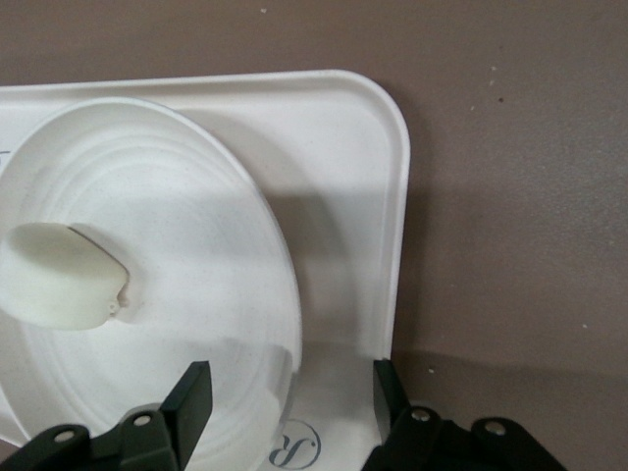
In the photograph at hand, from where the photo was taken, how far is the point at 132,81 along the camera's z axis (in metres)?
0.19

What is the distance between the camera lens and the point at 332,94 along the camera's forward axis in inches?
6.28

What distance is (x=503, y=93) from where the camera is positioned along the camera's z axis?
141mm

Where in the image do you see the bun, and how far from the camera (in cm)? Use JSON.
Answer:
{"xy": [59, 275], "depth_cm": 17.6}

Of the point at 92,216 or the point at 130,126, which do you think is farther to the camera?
the point at 92,216

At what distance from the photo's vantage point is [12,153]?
188mm

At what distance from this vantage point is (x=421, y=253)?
156 millimetres

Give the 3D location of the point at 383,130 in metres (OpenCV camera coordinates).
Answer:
(0.027, -0.043, 0.155)

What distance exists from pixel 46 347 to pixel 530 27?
0.947ft

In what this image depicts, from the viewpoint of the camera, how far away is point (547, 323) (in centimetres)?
14.2

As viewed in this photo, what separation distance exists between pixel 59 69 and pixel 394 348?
24.0 cm

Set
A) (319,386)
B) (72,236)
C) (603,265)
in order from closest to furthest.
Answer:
1. (603,265)
2. (319,386)
3. (72,236)

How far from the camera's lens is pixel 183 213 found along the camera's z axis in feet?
0.61

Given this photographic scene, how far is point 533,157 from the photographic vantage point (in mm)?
139

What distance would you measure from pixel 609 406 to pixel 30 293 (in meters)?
0.24

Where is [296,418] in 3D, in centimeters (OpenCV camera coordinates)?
(-0.9, 8.6, 17.9)

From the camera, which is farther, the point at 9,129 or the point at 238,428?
the point at 9,129

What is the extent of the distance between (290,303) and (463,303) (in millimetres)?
73
